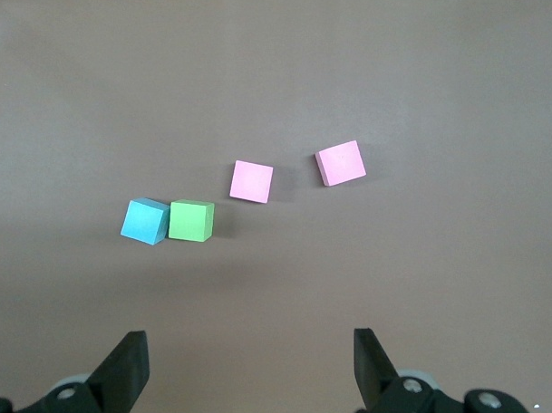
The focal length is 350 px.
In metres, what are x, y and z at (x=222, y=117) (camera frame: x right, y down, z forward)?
(-0.095, -0.158, 0.620)

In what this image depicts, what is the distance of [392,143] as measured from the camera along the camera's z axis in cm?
61.9

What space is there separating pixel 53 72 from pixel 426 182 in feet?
2.274

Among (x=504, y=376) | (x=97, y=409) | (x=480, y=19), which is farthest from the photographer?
(x=504, y=376)

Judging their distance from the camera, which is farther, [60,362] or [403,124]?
[60,362]

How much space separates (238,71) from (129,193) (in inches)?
11.57

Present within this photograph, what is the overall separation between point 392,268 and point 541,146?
339 millimetres

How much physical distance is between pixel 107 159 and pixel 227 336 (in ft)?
1.288

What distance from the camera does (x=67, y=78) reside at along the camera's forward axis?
2.026ft

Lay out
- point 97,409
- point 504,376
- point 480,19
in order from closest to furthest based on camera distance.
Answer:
point 97,409 < point 480,19 < point 504,376

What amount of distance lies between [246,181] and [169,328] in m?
0.320

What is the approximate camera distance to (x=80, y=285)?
65.0 centimetres

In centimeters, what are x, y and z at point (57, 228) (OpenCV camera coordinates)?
(-40.3, 4.1, 64.1)

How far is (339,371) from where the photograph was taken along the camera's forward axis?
65.7 cm

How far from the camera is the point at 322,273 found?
2.104 feet

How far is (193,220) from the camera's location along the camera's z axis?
57.2 cm

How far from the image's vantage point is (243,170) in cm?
57.0

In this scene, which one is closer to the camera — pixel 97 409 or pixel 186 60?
pixel 97 409

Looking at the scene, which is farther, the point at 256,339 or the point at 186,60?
the point at 256,339

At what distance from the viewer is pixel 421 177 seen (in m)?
0.623

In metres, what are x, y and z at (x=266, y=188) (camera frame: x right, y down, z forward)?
(-0.016, -0.029, 0.571)

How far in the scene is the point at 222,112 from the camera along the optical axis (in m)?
0.619

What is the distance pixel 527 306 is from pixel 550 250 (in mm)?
111
